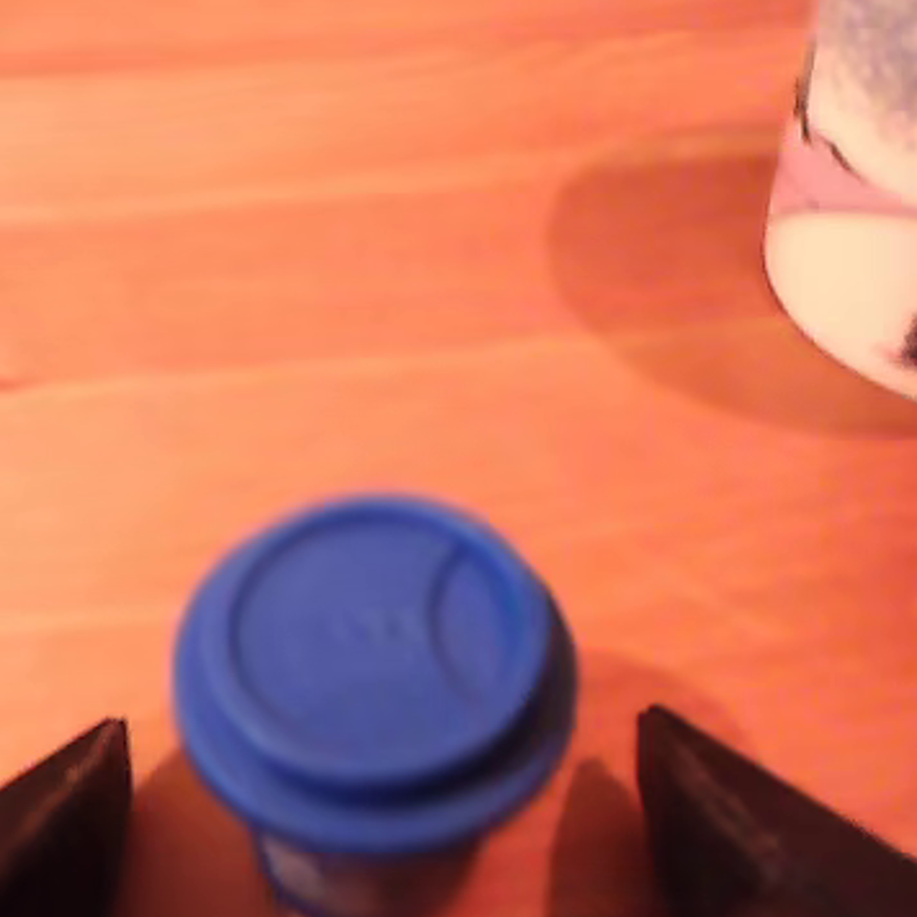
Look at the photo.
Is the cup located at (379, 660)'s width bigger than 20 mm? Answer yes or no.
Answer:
yes
